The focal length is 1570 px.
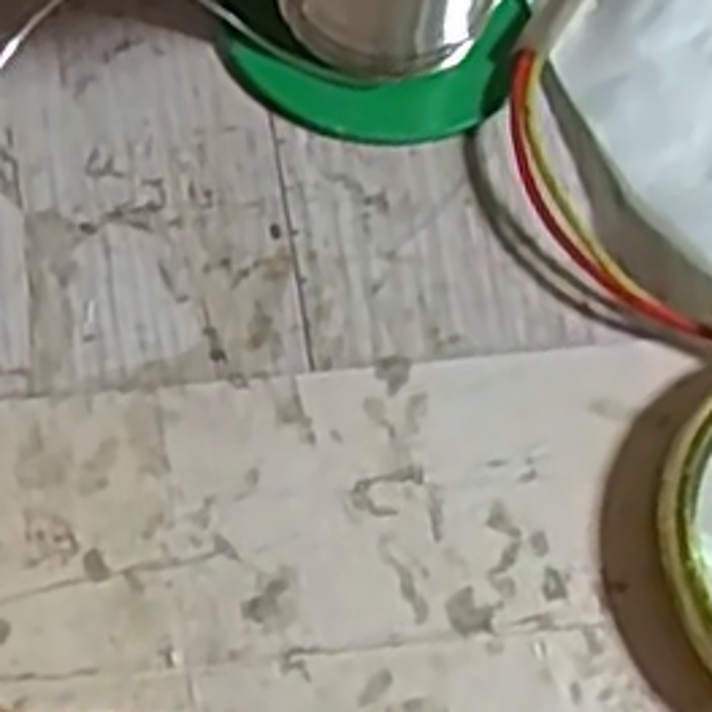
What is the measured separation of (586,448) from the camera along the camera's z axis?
28.3cm

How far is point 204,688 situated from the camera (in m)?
0.26

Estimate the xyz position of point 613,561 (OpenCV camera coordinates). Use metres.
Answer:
(0.043, 0.035, 0.274)

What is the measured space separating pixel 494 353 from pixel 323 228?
0.129 ft

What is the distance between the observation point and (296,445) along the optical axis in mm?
277

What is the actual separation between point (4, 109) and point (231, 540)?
0.10m

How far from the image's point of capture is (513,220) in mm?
301

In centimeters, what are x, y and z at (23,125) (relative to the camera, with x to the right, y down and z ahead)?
(-6.4, -4.4, 29.7)

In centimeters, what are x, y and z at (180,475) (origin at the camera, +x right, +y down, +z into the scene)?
(-3.1, 2.1, 27.3)

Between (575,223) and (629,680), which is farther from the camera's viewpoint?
(575,223)

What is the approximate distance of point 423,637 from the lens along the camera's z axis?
0.875 ft

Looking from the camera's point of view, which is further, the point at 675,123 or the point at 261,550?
the point at 675,123

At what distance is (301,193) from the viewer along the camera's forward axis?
0.978 ft

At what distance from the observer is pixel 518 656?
26.7 centimetres

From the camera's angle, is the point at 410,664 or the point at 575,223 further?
the point at 575,223

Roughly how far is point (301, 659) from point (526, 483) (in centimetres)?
5.0

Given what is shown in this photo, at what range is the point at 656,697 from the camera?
0.27 meters

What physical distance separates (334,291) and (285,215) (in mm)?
18

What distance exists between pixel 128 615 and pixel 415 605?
0.05 meters

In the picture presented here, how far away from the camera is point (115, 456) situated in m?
0.27

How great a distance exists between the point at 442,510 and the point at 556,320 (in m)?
0.04
